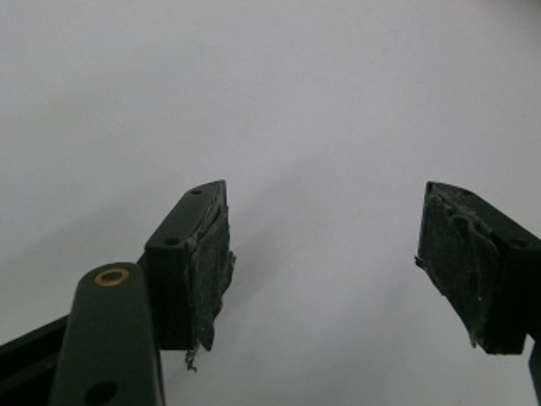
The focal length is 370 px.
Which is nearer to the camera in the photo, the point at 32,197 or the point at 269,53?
the point at 32,197

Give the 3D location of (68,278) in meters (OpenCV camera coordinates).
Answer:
(-0.067, 0.025, 0.124)

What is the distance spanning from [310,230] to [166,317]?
8.6cm

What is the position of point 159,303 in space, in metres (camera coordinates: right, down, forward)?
(-0.021, 0.019, 0.071)

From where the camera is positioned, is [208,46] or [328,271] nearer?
[328,271]

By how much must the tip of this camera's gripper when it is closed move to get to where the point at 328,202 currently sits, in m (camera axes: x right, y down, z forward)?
(0.009, -0.002, 0.045)

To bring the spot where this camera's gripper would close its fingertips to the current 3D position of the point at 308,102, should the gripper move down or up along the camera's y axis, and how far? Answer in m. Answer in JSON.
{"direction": "up", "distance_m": 0.050}

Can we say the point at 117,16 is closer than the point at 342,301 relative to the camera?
No

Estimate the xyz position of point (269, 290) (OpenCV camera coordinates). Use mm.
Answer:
(0, 32, 136)

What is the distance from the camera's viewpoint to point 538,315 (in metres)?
0.069

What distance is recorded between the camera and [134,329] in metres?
0.056

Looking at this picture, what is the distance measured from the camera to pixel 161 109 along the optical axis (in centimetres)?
15.7

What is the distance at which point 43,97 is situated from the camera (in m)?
0.149

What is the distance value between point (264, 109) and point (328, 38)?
2.52 inches

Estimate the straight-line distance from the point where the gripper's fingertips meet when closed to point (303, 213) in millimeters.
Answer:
41

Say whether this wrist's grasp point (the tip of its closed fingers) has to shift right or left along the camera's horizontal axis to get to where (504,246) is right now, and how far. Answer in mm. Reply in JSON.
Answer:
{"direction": "right", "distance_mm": 30}

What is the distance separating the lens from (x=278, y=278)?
138mm

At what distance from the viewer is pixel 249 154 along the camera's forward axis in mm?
157

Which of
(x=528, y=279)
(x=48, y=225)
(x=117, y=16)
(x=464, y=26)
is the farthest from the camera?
(x=464, y=26)

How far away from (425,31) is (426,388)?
19.7 cm

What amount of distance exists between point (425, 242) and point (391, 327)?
0.055 metres

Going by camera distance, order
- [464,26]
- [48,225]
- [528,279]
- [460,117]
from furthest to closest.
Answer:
[464,26] → [460,117] → [48,225] → [528,279]

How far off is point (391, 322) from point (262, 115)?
103mm

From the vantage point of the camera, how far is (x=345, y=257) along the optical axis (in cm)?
14.7

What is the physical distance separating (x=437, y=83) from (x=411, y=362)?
5.87 inches

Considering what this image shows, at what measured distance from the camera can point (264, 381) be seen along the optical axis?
0.404 ft

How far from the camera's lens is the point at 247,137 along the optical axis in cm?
16.0
